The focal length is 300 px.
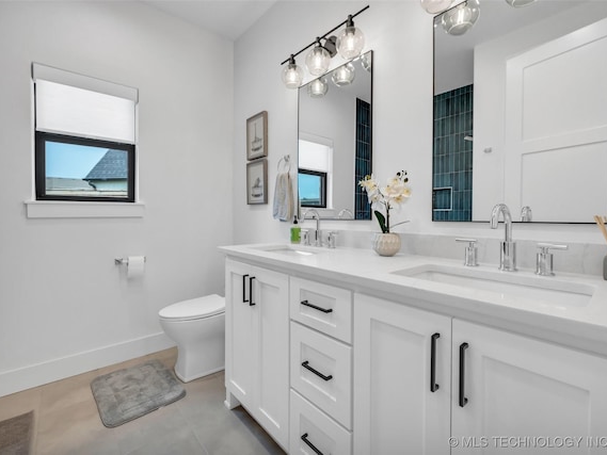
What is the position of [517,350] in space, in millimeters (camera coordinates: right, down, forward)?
(445, 255, 628)

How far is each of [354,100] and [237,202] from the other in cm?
146

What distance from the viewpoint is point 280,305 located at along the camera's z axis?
128 cm

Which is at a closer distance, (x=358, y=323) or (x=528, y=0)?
(x=358, y=323)

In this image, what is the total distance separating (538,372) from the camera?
604 millimetres

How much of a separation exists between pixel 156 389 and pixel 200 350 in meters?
0.32

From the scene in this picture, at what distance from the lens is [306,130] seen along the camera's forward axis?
6.68 feet

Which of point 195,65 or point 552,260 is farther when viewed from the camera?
point 195,65

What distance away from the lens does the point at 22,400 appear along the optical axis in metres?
1.77

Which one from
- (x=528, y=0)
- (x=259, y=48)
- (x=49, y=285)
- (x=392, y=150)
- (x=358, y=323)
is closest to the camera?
(x=358, y=323)

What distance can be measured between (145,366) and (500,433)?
223 cm

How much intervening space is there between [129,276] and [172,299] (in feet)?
1.37

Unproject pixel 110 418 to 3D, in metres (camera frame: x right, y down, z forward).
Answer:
(-1.02, 1.00, 1.58)

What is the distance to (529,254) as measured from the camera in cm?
108

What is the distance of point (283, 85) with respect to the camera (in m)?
2.24

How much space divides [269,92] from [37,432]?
2.49 m

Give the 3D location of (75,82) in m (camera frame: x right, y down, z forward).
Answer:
(-1.53, -0.97, 2.02)

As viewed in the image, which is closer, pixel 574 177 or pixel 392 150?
pixel 574 177

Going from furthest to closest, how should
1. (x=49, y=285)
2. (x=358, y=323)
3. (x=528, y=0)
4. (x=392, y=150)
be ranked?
1. (x=49, y=285)
2. (x=392, y=150)
3. (x=528, y=0)
4. (x=358, y=323)

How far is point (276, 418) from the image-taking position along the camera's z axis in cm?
130

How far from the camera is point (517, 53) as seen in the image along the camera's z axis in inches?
44.5

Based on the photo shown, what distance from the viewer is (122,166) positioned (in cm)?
229

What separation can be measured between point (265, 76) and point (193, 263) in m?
1.66
